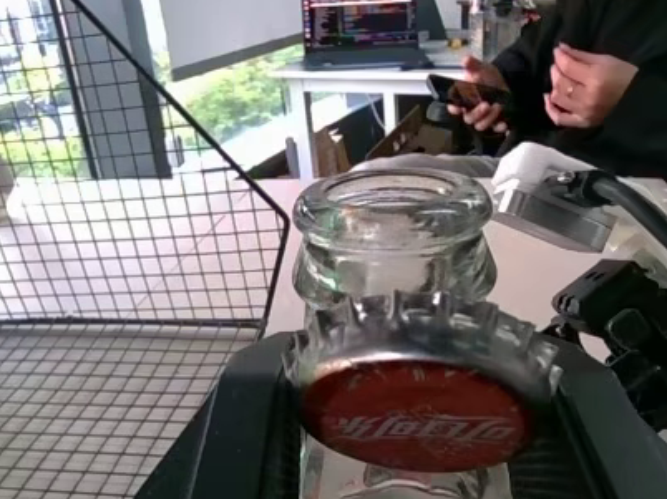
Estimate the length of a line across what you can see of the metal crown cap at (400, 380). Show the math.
True span ≈ 3.0 cm
Opposite edges: (288, 377), (554, 386)
Span in the image = √((554 − 288)² + (386 − 377)²) = 266 px
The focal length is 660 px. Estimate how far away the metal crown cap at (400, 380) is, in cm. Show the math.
Distance from the camera = focal length × true span / span in the image = 660 × 3.0 / 266 = 7.4 cm
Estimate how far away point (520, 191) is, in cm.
22.4
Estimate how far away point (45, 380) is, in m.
0.347
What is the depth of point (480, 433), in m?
0.076
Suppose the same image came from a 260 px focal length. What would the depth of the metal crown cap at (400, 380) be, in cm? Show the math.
Distance from the camera = focal length × true span / span in the image = 260 × 3.0 / 266 = 2.9 cm
